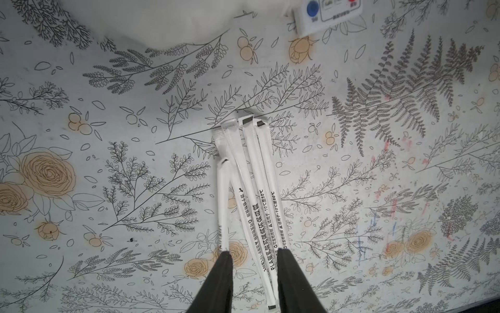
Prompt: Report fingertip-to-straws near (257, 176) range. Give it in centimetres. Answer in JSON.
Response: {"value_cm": 8.4}

